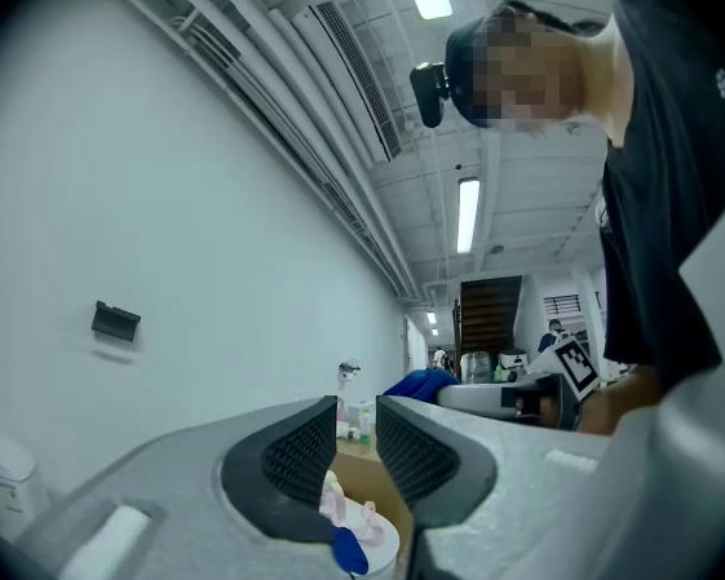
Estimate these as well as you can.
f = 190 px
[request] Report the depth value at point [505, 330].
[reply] About 3.878 meters.
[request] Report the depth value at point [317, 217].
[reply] About 1.794 meters.
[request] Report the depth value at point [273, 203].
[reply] About 1.283 meters.
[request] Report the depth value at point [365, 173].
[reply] About 1.547 meters.
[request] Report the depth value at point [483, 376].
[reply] About 3.272 meters.
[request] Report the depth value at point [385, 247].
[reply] About 2.499 meters.
